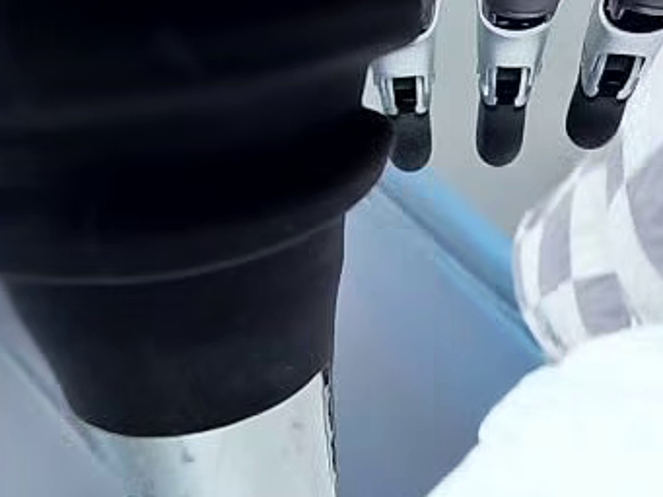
3D dist the point at (209, 344) to the point at (630, 185):
457 mm
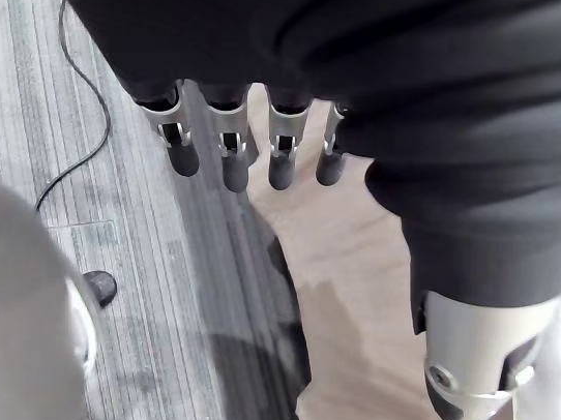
3D dist the point at (466, 358) to the point at (101, 15):
114 mm
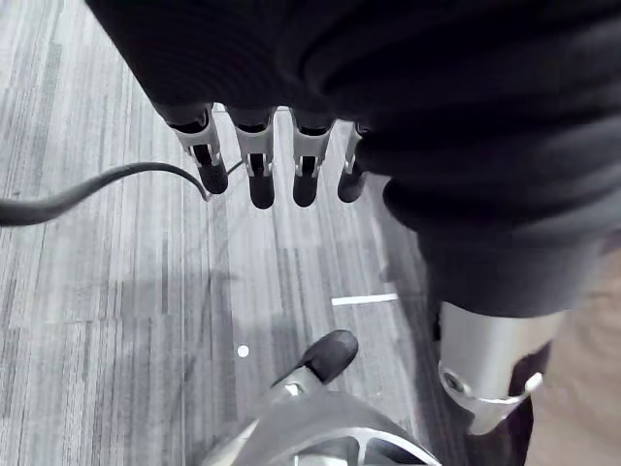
3D dist the point at (168, 249) to the point at (178, 243):
23 mm
